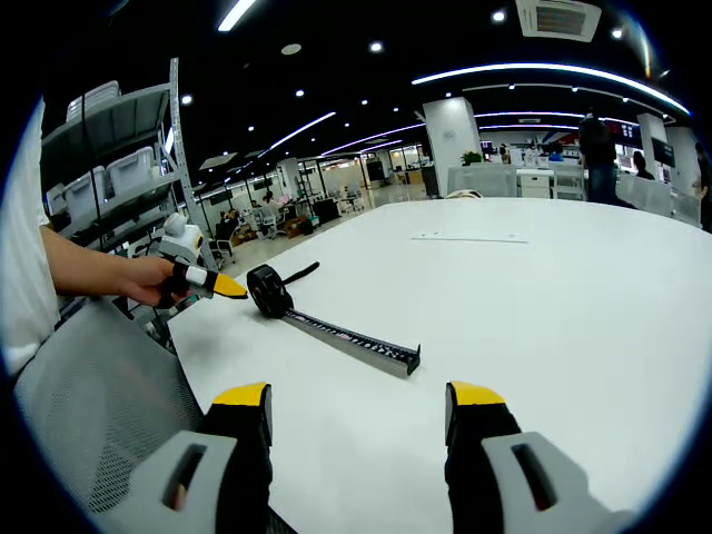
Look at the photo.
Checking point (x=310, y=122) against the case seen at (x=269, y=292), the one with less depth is the case seen at (x=269, y=292).
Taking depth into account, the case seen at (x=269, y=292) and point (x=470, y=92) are 589 cm apart.
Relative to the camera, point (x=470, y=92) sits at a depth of 364 cm.
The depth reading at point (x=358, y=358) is 25 cm.
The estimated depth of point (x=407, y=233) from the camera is 66 cm.
